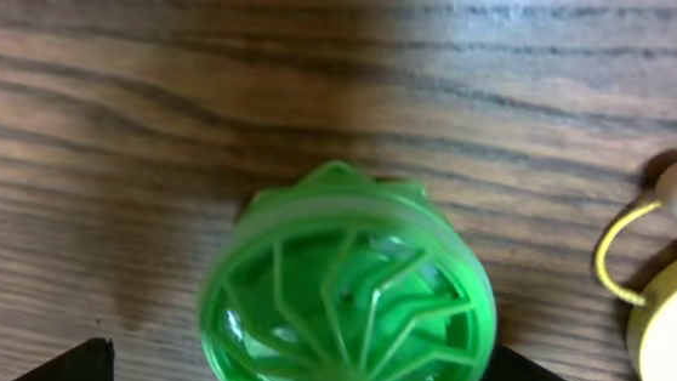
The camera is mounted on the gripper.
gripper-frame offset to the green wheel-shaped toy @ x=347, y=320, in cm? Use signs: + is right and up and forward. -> [0.9, 2.9, -2.0]
